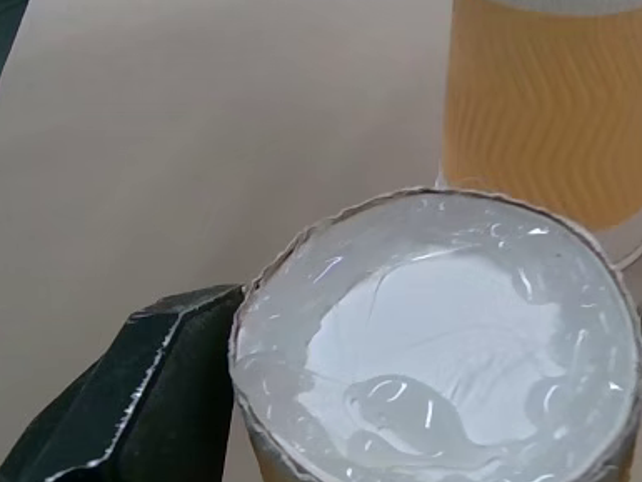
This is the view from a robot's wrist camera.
the spot at pixel (x=347, y=419) distance to camera	0.080 m.
point-to-point distance the spot at pixel (x=19, y=100)–the spot at pixel (x=564, y=132)	0.240 m.
Euclidean the spot at pixel (x=347, y=419)–the spot at pixel (x=72, y=446)	0.032 m.
